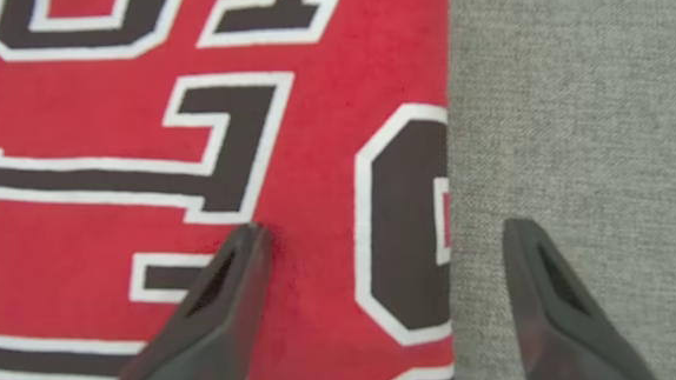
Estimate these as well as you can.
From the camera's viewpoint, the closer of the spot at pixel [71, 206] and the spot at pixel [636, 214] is the spot at pixel [71, 206].
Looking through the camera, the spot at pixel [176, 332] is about 8.3 centimeters away.
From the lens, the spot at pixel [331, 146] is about 10.0 centimeters away.
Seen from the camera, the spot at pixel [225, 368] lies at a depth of 8.4 centimeters.
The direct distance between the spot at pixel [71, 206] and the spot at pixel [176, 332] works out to 3.9 centimeters.
